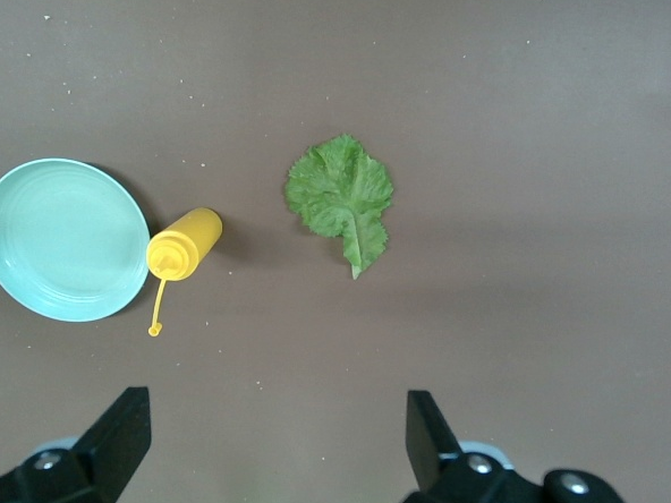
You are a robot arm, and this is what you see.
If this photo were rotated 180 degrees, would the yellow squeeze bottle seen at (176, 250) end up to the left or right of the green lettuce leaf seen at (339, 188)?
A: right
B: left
A

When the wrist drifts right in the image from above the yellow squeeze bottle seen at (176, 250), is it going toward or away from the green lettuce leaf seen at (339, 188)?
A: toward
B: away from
A

